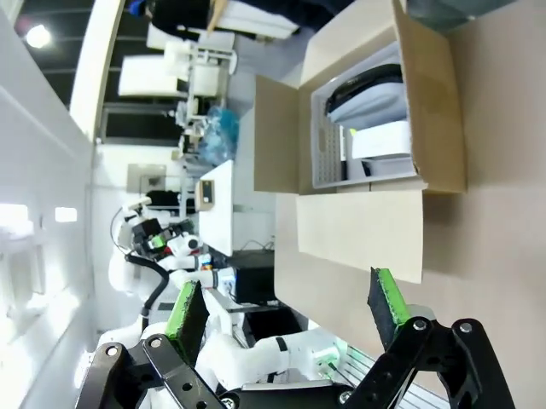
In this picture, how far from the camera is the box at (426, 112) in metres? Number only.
0.35
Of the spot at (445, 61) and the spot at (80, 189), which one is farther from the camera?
spot at (80, 189)
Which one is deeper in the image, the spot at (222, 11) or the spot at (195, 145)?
spot at (195, 145)
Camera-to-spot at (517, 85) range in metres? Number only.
0.30
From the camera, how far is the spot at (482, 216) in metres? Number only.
0.37
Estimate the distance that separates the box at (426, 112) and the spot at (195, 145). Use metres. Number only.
4.11
